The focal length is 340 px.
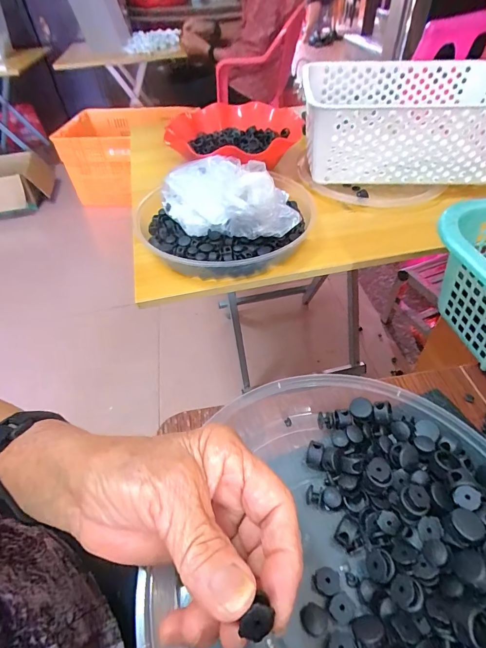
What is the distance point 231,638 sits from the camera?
5.23 inches

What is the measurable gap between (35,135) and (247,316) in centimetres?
181.3

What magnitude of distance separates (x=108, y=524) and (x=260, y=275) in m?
0.314

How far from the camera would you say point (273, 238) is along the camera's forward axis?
43.0 centimetres

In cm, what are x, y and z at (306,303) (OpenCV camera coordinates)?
(20.7, -6.6, 112.4)

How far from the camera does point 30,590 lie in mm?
263

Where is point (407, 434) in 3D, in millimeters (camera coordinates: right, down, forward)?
(115, 77, 240)

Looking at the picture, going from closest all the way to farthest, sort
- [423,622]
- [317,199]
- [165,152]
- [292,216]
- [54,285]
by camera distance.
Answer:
1. [423,622]
2. [292,216]
3. [317,199]
4. [165,152]
5. [54,285]

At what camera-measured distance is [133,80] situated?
6.669 feet

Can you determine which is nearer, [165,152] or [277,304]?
[165,152]

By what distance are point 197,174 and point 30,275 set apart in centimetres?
171.0

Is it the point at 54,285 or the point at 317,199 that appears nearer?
the point at 317,199

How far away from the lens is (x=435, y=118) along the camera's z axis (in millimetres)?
444

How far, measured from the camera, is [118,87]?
2.040 meters

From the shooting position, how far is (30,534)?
12.30 inches

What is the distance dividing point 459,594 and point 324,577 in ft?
0.229

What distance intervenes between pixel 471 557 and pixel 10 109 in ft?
8.206

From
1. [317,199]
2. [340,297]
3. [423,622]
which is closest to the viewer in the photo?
[423,622]

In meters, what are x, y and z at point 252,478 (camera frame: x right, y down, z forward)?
(0.004, 0.073, 0.164)

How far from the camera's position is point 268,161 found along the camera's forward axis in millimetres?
528

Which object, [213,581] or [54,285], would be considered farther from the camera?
[54,285]

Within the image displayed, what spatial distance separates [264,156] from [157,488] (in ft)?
1.578

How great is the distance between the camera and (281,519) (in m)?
0.154
